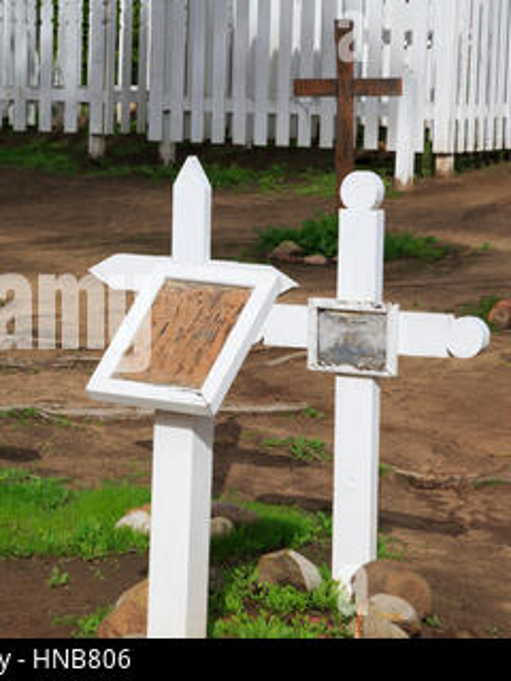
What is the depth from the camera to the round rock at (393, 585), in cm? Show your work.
Edges: (352, 580), (432, 596)
Physical span parallel to the image plane: about 24.5 cm
Span in pixels = sqrt((432 - 352)^2 + (596 - 580)^2) = 82 px
Focal length: about 1560 px
Distance = focal length * physical span / span in pixels = 1560 * 24.5 / 82 = 466.1 cm
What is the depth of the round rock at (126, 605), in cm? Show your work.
Edges: (142, 579), (142, 637)
Physical span parallel to the image plane: about 16.7 cm
Span in pixels = 637 - 579 = 58 px
Distance = focal length * physical span / span in pixels = 1560 * 16.7 / 58 = 449.2 cm
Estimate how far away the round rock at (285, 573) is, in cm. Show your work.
Edges: (256, 565), (322, 579)
Physical span parallel to the image plane: about 20.9 cm
Span in pixels = sqrt((322 - 256)^2 + (579 - 565)^2) = 67 px
Distance = focal length * physical span / span in pixels = 1560 * 20.9 / 67 = 486.6 cm
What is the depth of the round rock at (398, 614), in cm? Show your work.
Edges: (370, 597), (421, 625)
Physical span parallel to the image plane: about 17.0 cm
Span in pixels = sqrt((421 - 370)^2 + (625 - 597)^2) = 58 px
Distance = focal length * physical span / span in pixels = 1560 * 17.0 / 58 = 457.2 cm
